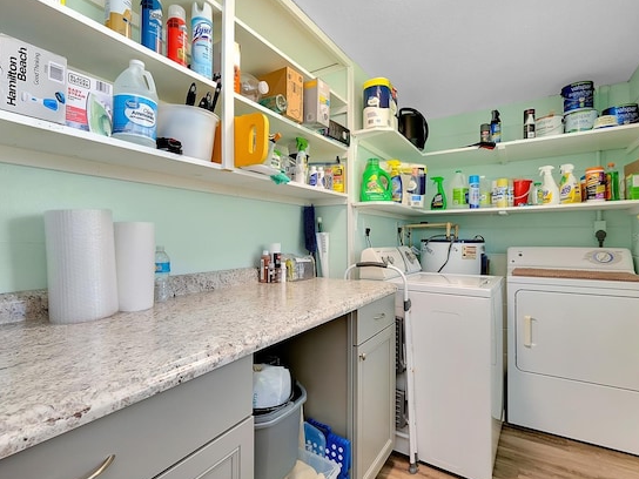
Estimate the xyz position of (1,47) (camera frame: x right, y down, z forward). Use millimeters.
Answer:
(-706, -426, 642)

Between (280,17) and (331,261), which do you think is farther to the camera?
(331,261)

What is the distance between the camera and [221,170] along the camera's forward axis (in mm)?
1169

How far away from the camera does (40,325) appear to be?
807 mm

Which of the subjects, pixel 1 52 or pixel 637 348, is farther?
pixel 637 348

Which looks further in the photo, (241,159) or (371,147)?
(371,147)

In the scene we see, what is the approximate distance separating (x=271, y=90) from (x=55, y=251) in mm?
1173

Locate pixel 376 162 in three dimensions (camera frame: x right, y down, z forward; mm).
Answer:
(377, -523, 2150)

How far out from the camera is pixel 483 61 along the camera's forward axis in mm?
2141

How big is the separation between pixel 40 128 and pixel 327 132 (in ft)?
4.62

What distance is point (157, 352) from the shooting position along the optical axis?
2.12ft

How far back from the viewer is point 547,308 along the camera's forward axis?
2129 mm

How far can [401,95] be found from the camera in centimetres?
265

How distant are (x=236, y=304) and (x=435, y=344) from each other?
1.16 m

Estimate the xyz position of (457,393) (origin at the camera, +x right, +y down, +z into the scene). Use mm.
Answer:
(710, 803, 1693)

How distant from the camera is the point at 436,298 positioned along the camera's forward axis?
5.76ft

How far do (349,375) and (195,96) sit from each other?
1290 mm

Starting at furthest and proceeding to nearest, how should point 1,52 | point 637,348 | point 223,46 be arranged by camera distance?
point 637,348 > point 223,46 > point 1,52

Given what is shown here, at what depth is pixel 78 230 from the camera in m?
0.83

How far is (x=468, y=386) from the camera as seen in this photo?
65.7 inches

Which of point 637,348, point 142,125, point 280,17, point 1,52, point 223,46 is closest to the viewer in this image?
point 1,52

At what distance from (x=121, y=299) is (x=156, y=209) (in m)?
0.41

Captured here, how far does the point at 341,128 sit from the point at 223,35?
3.16ft
